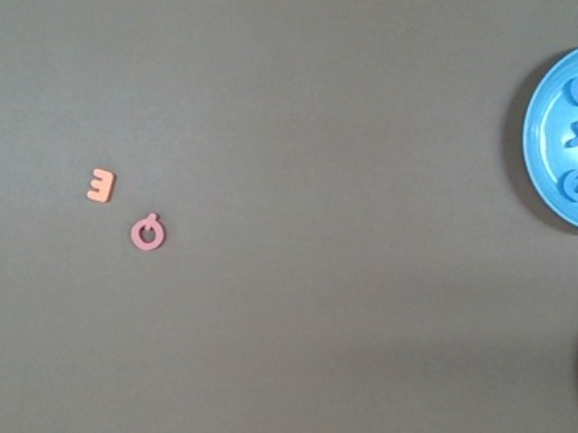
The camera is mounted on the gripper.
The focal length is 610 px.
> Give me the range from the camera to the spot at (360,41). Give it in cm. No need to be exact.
Roughly 63 cm.
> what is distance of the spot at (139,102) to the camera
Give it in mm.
Roughly 632 mm.
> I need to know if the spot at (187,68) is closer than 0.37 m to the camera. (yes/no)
No.
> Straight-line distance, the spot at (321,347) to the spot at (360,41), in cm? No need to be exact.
Roughly 32 cm.
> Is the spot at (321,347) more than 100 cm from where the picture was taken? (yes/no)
No.
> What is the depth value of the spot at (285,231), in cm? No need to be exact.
Roughly 64 cm.
